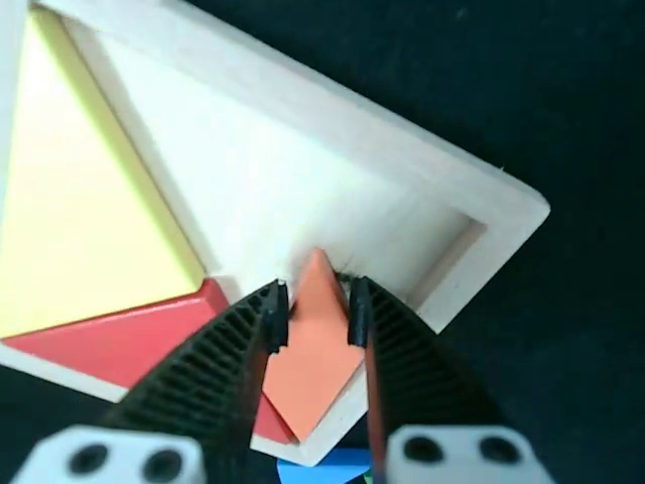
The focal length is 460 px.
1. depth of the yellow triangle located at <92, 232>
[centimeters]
11.5 cm
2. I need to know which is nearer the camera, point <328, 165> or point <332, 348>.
Point <328, 165>
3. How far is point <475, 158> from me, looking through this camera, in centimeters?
10.2 cm
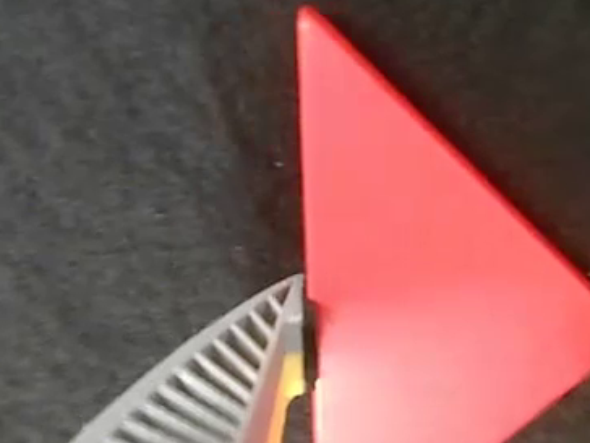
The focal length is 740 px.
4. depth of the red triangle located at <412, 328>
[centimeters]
11.6 cm
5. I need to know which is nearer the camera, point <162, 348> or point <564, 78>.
Point <564, 78>
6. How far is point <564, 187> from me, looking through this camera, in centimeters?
10.4 cm
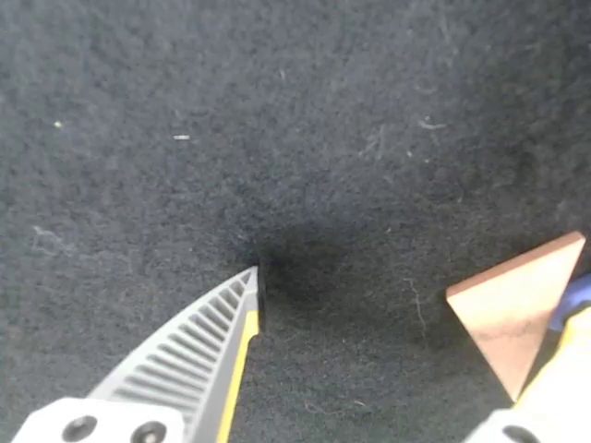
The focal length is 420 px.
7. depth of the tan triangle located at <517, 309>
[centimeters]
11.6 cm
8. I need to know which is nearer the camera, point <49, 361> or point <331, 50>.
Point <331, 50>
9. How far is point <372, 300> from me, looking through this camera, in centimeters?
12.1 cm
